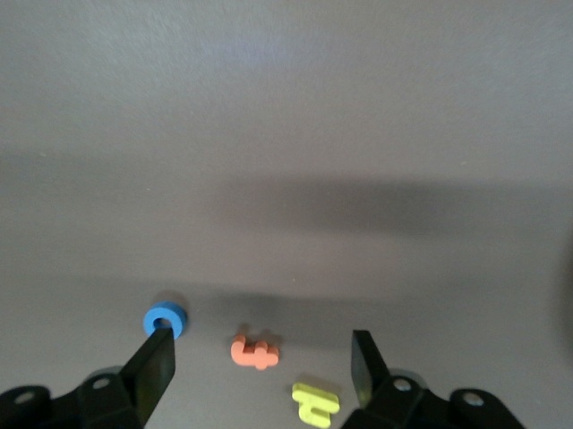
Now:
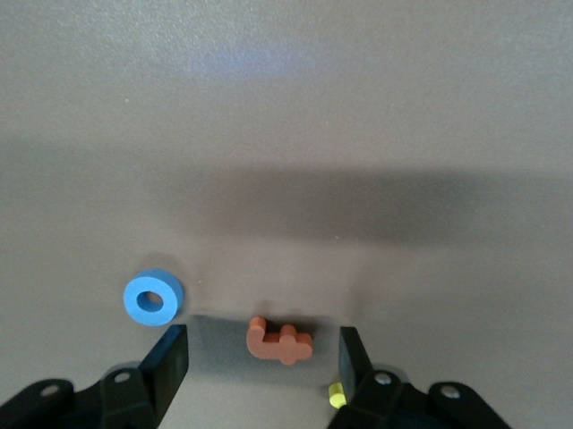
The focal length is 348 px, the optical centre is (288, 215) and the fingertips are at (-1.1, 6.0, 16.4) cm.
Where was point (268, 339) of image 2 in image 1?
[246, 351]
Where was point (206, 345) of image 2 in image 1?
[202, 355]
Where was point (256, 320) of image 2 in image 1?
[238, 337]
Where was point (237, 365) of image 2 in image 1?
[224, 370]
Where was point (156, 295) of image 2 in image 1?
[166, 320]
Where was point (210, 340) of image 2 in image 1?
[205, 352]
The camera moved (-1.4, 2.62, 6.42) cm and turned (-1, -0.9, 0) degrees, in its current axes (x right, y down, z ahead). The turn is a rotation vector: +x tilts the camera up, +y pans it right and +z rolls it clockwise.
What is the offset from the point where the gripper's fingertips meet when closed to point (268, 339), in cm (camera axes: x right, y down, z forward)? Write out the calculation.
Match in image 1: (246, 351)
Lens distortion: small
Corrected for the turn = (246, 351) rotated by (1, 0.9, 0) degrees = (252, 344)
Shift in x = 252 − 268 = -16 px
Pixels from centre = 252 − 288 = -36 px
Depth = (focal length × move right − pixels from centre × move ahead) ÷ shift = (348 × (-1.4) − (-36) × 6.42) ÷ (-16) = (-487.2 − (-231.12)) ÷ (-16) = -256.08 ÷ (-16) = 16.0 cm
Right of the camera = (x − centre x) × depth ÷ focal length = (268 − 288) × 16.0 ÷ 348 = -0.9 cm
Down from the camera = (y − centre y) × depth ÷ focal length = (339 − 215) × 16.0 ÷ 348 = 5.7 cm
Offset = (right, down, depth) − fingertips = (-0.9, 5.7, 16.0) − (-1.1, 6.0, 16.4) = (0.2, -0.3, -0.4) cm
Between the fingers? yes
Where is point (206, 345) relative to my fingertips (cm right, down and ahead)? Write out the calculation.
Match in image 1: (202, 355)
Lens distortion: small
Corrected for the turn = (202, 355) rotated by (1, 0.9, 0) degrees = (208, 347)
Shift in x = 208 − 206 = 2 px, too small to triangulate
Estimated depth ≈ 16.6 cm
Right of the camera = (x − centre x) × depth ÷ focal length = (206 − 288) × 16.6 ÷ 348 = -3.9 cm
Down from the camera = (y − centre y) × depth ÷ focal length = (345 − 215) × 16.6 ÷ 348 = 6.2 cm
Offset = (right, down, depth) − fingertips = (-3.9, 6.2, 16.6) − (-1.1, 6.0, 16.4) = (-2.8, 0.2, 0.2) cm
Between the fingers? maybe
